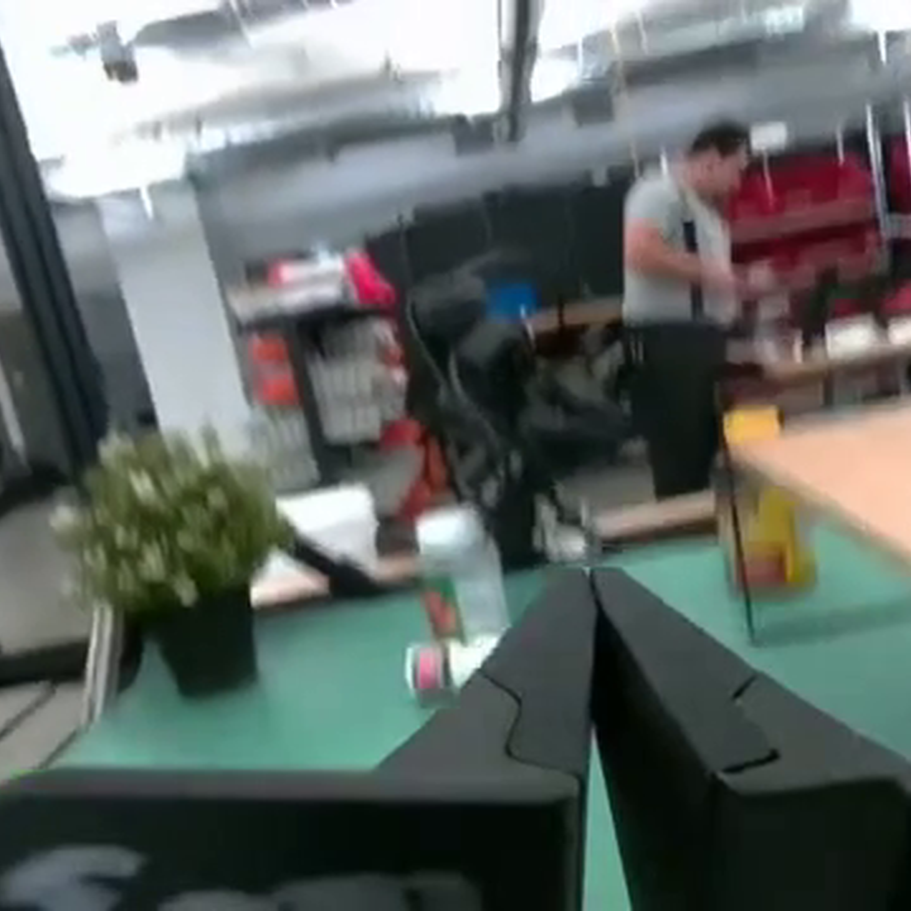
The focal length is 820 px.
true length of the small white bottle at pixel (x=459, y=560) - 97 millimeters
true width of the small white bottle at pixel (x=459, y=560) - 55 millimeters
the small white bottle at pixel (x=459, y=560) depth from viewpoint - 587 millimeters
